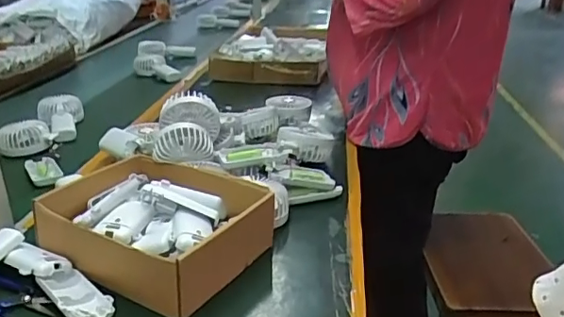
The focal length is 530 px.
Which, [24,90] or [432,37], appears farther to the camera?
[24,90]

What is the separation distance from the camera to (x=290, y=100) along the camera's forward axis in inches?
39.85

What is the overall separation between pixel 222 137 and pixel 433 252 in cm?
45.8

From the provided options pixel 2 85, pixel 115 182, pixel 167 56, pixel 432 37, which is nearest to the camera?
pixel 115 182

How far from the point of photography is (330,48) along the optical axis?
99.3cm

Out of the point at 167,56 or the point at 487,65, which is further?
the point at 167,56

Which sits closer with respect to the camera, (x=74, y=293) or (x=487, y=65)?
(x=74, y=293)

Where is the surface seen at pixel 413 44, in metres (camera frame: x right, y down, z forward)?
(0.218, -0.189, 0.917)

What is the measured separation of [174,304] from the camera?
478 millimetres

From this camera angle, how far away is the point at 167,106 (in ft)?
2.464

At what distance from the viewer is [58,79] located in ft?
4.266

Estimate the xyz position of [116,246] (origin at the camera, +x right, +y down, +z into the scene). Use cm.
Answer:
(-15.5, 8.3, 48.7)

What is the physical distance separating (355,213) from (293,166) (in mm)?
110

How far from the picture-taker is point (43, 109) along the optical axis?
38.33 inches

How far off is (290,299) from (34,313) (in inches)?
9.71

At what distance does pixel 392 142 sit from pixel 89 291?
1.853 feet

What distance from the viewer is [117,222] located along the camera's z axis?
0.536 m

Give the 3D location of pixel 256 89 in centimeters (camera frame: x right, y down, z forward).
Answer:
(-6.5, -17.1, 132.3)

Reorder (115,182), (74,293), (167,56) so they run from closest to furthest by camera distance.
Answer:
(74,293) < (115,182) < (167,56)

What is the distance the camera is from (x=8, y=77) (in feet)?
3.872

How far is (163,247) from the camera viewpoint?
20.50 inches

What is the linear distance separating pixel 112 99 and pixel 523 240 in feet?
3.233

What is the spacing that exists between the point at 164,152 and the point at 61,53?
794mm
